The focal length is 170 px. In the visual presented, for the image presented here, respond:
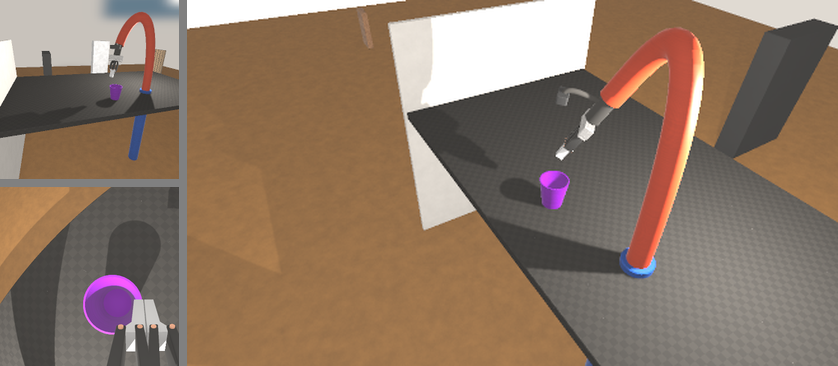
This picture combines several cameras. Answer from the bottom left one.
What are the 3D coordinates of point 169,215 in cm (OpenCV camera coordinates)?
(16.6, -13.5, 31.8)

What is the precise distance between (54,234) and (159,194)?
3.052 feet

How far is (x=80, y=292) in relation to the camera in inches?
13.54

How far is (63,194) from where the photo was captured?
1198mm

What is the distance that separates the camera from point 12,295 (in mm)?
387

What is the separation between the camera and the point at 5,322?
1.267 feet

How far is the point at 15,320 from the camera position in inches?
14.88

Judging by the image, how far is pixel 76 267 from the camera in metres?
0.35

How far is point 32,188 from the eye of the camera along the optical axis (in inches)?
50.98

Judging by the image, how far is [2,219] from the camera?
52.31 inches

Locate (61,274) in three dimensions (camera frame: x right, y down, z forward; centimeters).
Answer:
(-6.0, -0.4, 36.0)

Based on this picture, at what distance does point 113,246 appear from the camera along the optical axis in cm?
33.9

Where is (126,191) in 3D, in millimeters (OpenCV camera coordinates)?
(77, -196, 349)
